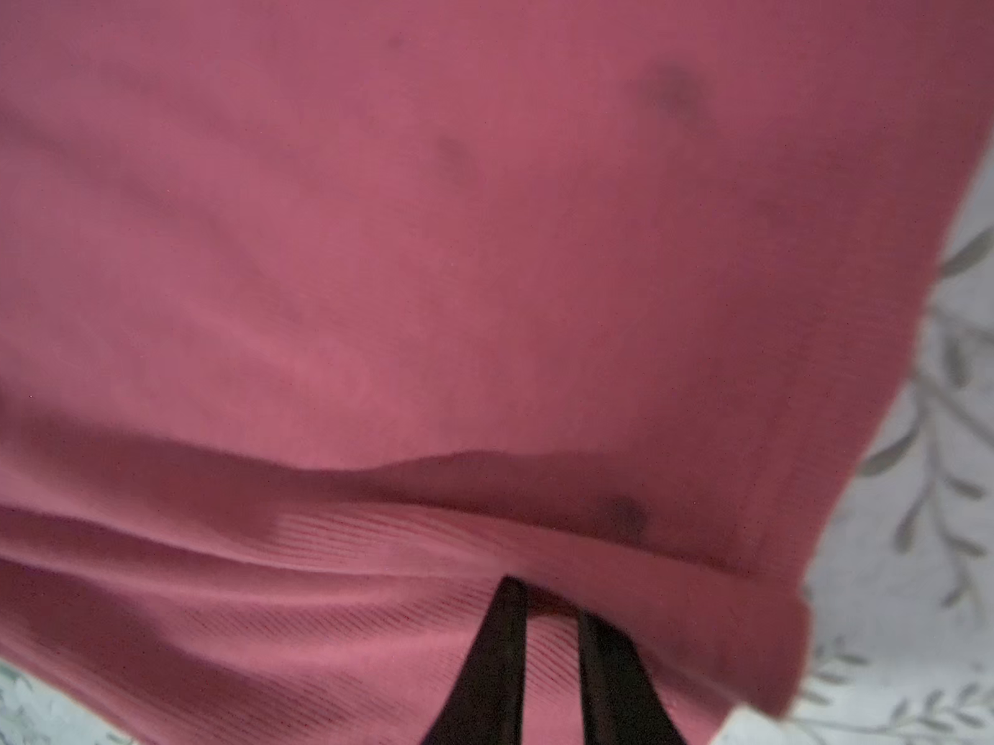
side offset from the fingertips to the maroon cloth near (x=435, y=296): 2.4cm to the left
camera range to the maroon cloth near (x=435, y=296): 8.2cm
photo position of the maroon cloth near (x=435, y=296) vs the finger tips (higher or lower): higher
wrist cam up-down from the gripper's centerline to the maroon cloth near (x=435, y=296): 6.2cm up
